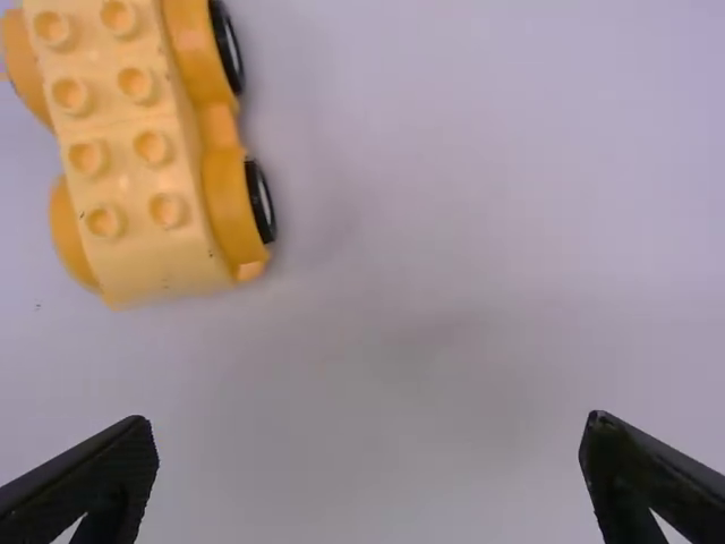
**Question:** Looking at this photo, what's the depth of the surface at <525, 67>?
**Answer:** 15.4 cm.

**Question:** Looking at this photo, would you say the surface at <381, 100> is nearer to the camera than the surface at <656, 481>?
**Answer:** No.

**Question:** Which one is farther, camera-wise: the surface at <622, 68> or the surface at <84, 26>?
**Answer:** The surface at <622, 68>.

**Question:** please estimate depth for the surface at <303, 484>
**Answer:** 16.6 cm.

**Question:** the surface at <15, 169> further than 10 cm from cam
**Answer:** Yes.

